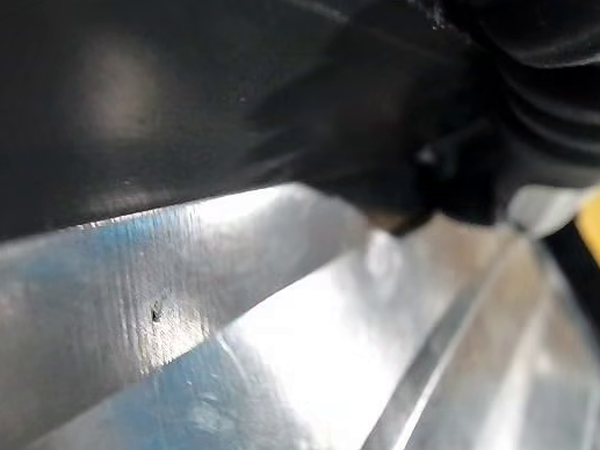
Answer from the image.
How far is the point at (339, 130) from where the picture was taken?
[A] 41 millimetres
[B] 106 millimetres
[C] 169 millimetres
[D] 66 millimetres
[D] 66 millimetres
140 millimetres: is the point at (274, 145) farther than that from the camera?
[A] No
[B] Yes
[A] No
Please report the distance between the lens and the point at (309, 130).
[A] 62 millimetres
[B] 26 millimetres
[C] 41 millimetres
[A] 62 millimetres
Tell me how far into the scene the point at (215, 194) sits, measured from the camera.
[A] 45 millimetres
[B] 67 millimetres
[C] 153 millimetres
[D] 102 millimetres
[B] 67 millimetres
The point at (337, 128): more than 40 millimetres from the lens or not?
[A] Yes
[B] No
[A] Yes
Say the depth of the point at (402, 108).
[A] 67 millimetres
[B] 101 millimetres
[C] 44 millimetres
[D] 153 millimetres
[A] 67 millimetres
